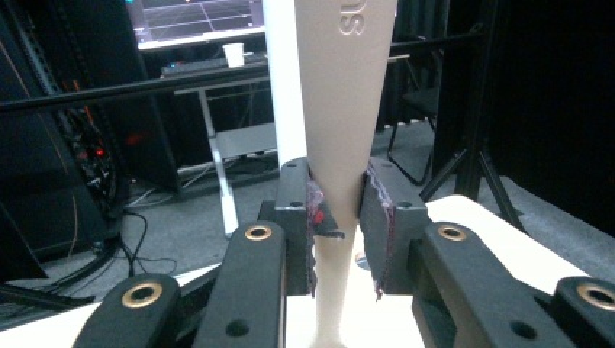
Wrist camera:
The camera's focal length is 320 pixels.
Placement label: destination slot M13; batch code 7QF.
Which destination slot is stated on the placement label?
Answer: Slot M13
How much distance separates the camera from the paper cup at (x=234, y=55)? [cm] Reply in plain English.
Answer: It's roughly 119 cm from the lens.
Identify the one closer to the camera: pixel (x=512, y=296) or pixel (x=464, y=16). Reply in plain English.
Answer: Pixel (x=512, y=296).
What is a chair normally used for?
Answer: A chair is normally used for sitting on.
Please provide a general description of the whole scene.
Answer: A dark gripper with two padded jaws is closed around a pale, upright object above a white surface. Behind it, a desk with a lit screen and a white cup stands on a grey carpeted floor. Dark curtains or panels, black bars and loose cables surround the area.
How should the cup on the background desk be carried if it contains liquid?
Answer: Upright, slowly and steadily
